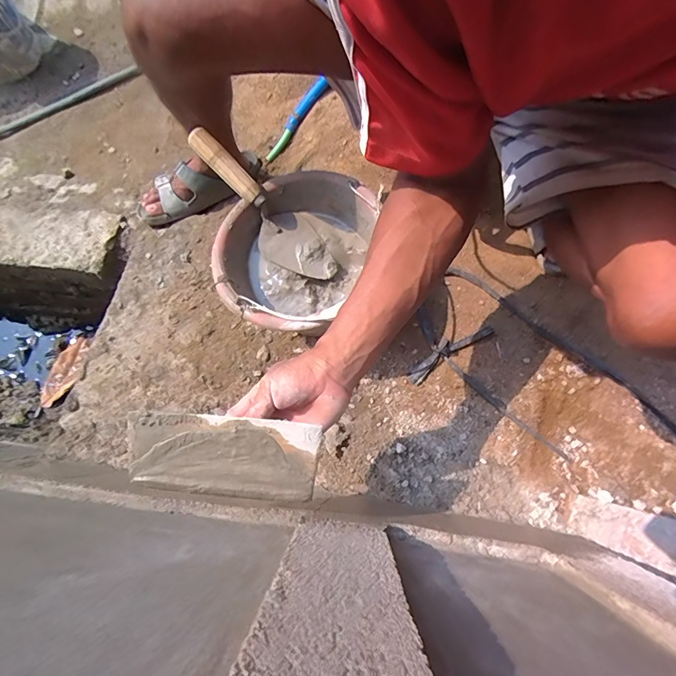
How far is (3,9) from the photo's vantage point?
83.0 centimetres

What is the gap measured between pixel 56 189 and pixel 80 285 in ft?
0.702

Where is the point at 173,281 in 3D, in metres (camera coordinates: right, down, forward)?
(-0.295, -0.101, 0.726)

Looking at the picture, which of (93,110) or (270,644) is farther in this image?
(93,110)

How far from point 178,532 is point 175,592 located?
13.1cm

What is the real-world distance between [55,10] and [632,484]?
1.498 m

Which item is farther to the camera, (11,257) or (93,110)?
(93,110)

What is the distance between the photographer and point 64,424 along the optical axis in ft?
2.014

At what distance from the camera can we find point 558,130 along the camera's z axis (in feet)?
1.303

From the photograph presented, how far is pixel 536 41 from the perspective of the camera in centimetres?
21.6

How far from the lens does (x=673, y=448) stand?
0.580 meters

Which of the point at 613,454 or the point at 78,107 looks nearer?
the point at 613,454

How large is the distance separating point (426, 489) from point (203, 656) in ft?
1.391

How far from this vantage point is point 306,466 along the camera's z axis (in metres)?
0.373

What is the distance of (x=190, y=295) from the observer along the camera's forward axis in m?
0.714

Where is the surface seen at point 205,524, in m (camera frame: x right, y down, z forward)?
(-0.141, 0.198, 0.431)

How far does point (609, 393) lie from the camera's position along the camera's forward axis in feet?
1.947

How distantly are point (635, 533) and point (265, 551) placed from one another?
0.497m

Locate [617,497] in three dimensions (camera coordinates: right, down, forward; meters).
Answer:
(0.386, 0.220, 0.559)

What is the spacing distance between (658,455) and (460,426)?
278 mm

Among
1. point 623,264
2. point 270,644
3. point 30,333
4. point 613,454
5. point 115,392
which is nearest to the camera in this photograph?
point 270,644

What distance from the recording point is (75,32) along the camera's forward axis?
0.953 m

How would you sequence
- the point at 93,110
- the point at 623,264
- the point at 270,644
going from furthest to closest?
the point at 93,110
the point at 623,264
the point at 270,644
